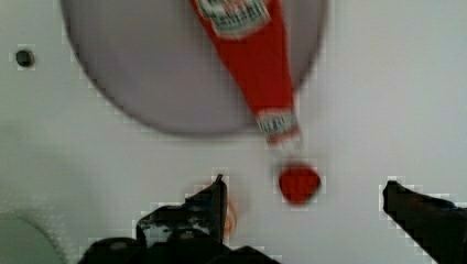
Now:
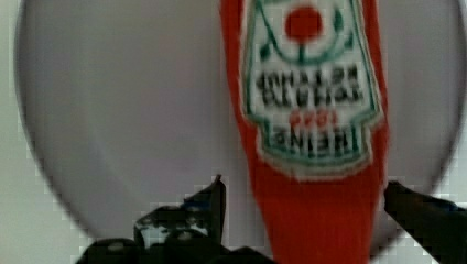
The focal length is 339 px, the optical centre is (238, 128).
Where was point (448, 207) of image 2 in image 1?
on the gripper
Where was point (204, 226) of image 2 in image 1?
on the gripper
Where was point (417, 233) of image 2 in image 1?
on the gripper
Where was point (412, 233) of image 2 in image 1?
on the gripper
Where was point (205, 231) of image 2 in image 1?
on the gripper
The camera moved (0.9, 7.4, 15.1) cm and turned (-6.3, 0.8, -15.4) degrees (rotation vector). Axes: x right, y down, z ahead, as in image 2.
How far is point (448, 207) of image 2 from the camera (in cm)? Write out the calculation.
Match in image 1: it moves with the camera, so can't triangulate
Depth by eye: about 12.8 cm
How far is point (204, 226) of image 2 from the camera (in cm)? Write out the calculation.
Match in image 1: it moves with the camera, so can't triangulate
Depth by eye: about 11.1 cm
